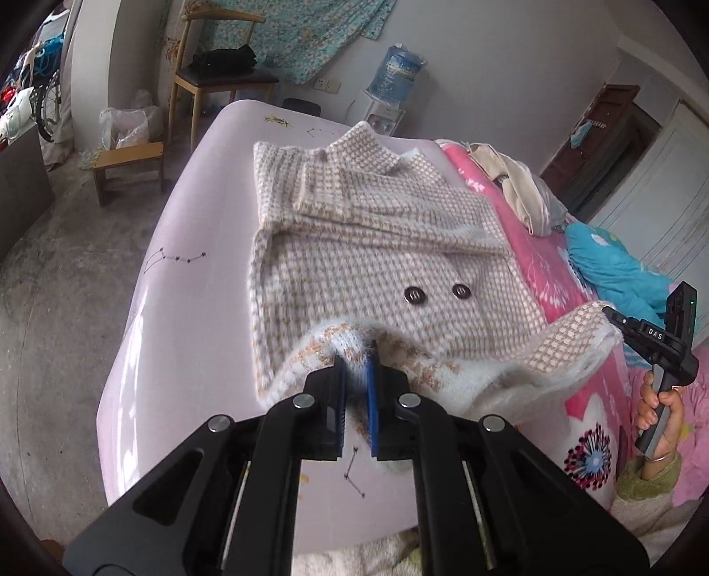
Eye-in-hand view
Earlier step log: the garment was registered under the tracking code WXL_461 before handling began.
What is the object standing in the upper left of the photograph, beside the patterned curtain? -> It is a wooden chair with a dark seat.
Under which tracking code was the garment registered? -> WXL_461
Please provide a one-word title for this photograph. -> Folding
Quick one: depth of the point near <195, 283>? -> 23.6 centimetres
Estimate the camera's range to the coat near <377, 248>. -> 32.6 centimetres
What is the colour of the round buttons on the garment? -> Black or very dark
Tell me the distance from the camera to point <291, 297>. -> 25.7 centimetres
